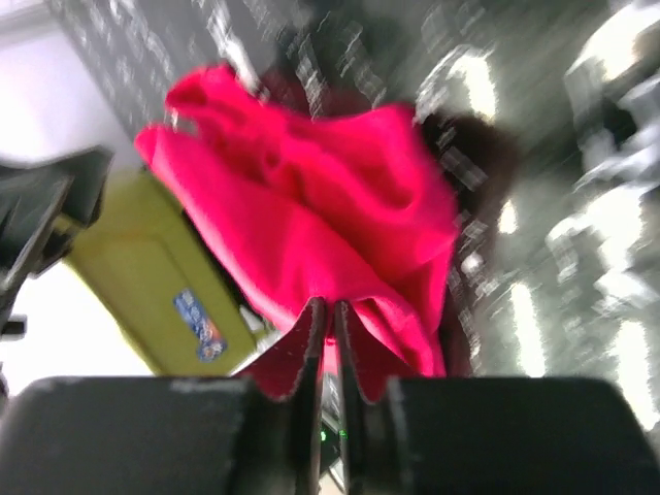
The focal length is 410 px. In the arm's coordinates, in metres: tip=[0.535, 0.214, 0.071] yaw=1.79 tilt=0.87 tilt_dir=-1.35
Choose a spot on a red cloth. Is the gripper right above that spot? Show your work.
Red cloth: pixel (333, 208)
Spot straight below the gripper: (361, 281)
Error right in the image ~ -0.037 m
Error up in the image ~ 0.001 m
Image right, in the arm's axes = (cos(yaw), sin(yaw)) = (cos(1.79), sin(1.79)) = (-0.217, 0.976)
Image up, in the arm's axes = (-sin(yaw), cos(yaw)) = (-0.976, -0.217)
Move = error right * image right + error up * image up = -0.037 * (-0.217, 0.976) + 0.001 * (-0.976, -0.217) = (0.007, -0.036) m
Target = tip + move = (0.535, 0.214) + (0.007, -0.036) = (0.542, 0.178) m
Distance to move = sqrt(0.007**2 + (-0.036)**2) = 0.037 m
Lined up (within 0.02 m)? 0.037 >= 0.02, so no
